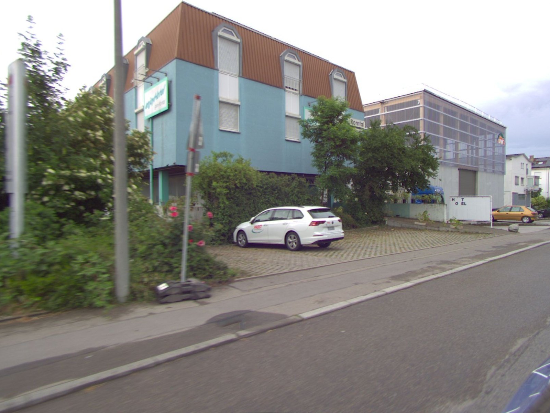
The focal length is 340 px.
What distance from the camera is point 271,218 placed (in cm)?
1195

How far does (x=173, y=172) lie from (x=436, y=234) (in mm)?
14739

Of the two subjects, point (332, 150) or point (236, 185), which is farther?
point (332, 150)

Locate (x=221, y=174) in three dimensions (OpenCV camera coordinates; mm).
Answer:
(-2179, -1248, 13801)

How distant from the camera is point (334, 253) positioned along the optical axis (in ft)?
32.7

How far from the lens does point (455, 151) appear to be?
38.9 meters

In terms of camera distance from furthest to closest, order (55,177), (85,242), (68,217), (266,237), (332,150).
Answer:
(332,150)
(266,237)
(68,217)
(55,177)
(85,242)

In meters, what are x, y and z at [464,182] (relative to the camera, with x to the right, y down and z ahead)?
(22.19, -2.71, 40.24)

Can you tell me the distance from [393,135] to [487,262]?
11.1 meters

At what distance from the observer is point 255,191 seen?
49.3 ft

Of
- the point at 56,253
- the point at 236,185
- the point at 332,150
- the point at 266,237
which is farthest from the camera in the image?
the point at 332,150

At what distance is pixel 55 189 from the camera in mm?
8293

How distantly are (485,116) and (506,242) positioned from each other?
3699cm

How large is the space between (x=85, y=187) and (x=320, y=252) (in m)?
6.93

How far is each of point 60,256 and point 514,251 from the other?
12.2 metres

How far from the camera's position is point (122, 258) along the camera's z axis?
19.0ft

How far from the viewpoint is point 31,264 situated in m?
4.81

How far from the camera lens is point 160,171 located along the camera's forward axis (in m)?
18.3

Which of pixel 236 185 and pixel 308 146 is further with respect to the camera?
pixel 308 146

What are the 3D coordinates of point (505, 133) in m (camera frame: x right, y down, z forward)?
(32.77, -9.98, 48.87)

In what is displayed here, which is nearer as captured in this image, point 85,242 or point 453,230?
point 85,242

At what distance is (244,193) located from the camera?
571 inches

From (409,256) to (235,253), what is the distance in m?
5.13
